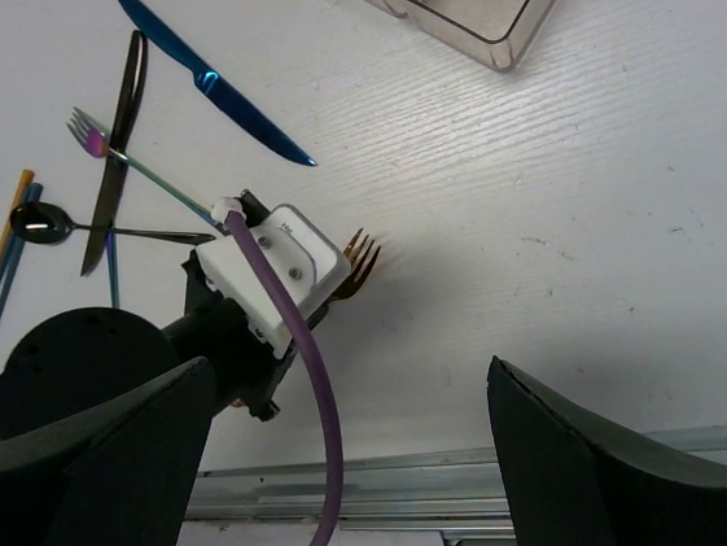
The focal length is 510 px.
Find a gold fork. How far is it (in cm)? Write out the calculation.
Position in the image: (362, 254)
Edge pixels: (342, 300), (367, 235)
Span in the image = sqrt((367 - 342)**2 + (300 - 235)**2) = 70 px
Real span ~ 5.3 cm
Distance = focal length * real span / span in the image = 510 * 5.3 / 70 = 38.6 cm
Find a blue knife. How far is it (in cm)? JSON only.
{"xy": [235, 105], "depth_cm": 38.6}
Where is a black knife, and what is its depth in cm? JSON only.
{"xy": [131, 91], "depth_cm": 41.3}
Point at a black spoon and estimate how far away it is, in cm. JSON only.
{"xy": [39, 222], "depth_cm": 45.9}
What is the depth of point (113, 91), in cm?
42.1
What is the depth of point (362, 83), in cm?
35.4
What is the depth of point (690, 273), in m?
0.311
